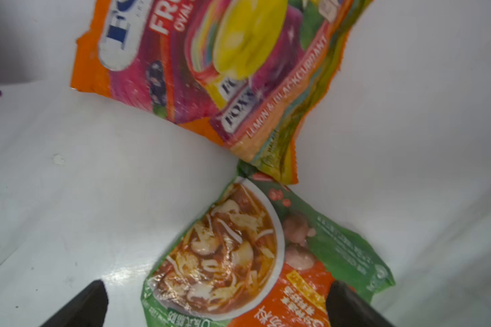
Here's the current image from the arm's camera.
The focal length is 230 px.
Q: With respect to the picture, does the green packet at (x=235, y=290) head down or up to reach the bag at (x=215, y=51)?
A: up
Q: The green packet at (x=235, y=290) to the right of fingertips? Reply YES or NO.
A: YES
